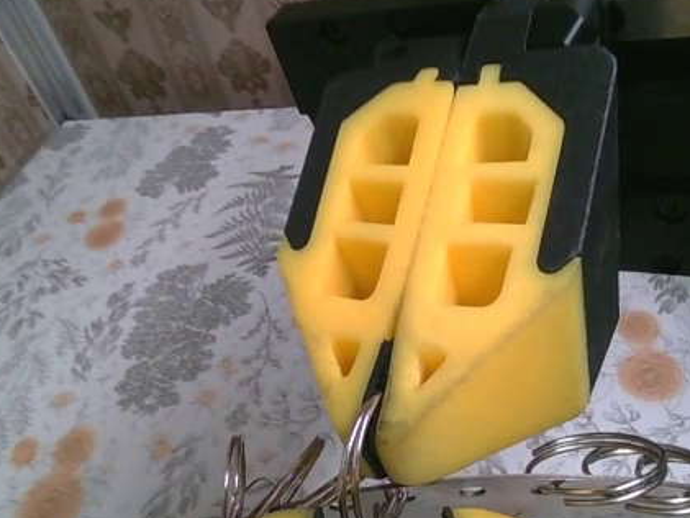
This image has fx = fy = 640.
- Pixel <89, 12> or pixel <497, 387>: which one is nearer the camera?
- Pixel <497, 387>.
- Is pixel <300, 38> less than 7 centimetres from the camera? Reply YES or NO.
- NO.
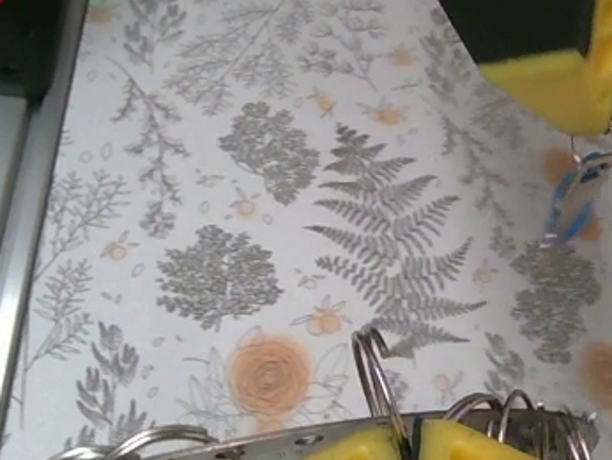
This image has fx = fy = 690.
- Pixel <248, 25> or pixel <611, 446>: which one is nearer the camera?
- Pixel <611, 446>.
- Is pixel <481, 375> less than 82 centimetres from the camera? Reply YES or NO.
- YES.
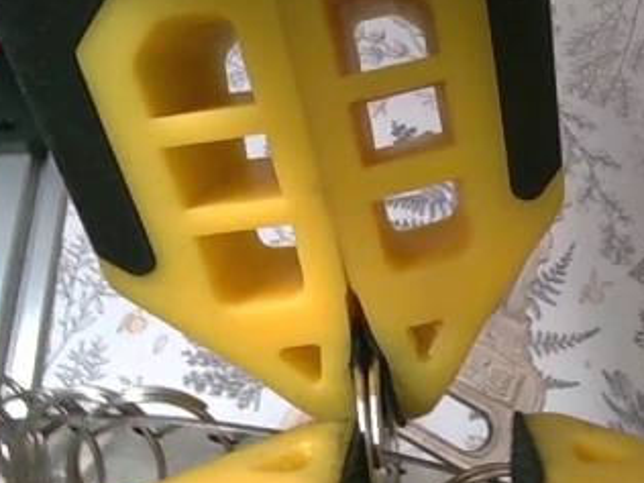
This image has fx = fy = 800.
- Pixel <557, 445> or pixel <473, 363>: which one is nearer the camera?
- Pixel <557, 445>.
- Is pixel <504, 37> less than 3 centimetres from the camera? Reply YES or NO.
- NO.
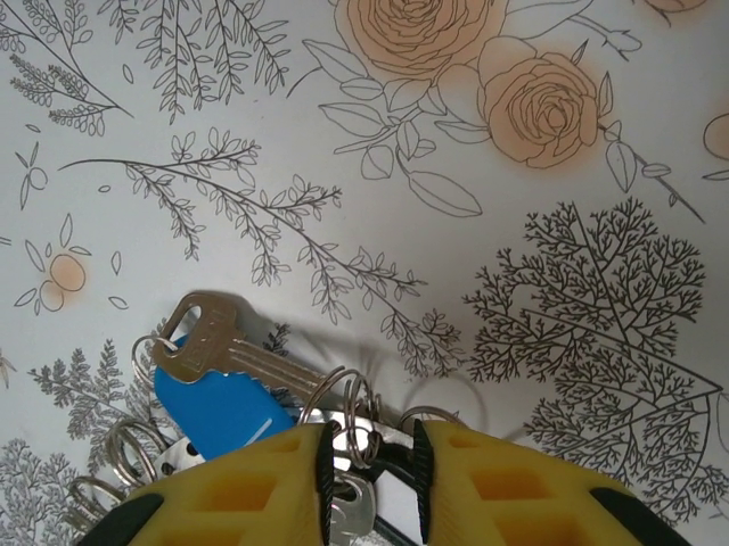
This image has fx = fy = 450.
- Pixel <204, 490> or pixel <123, 429>: which one is nearer the camera?
- Pixel <204, 490>.
- Is pixel <191, 364> less than 20 centimetres from the camera? Reply YES or NO.
- YES.
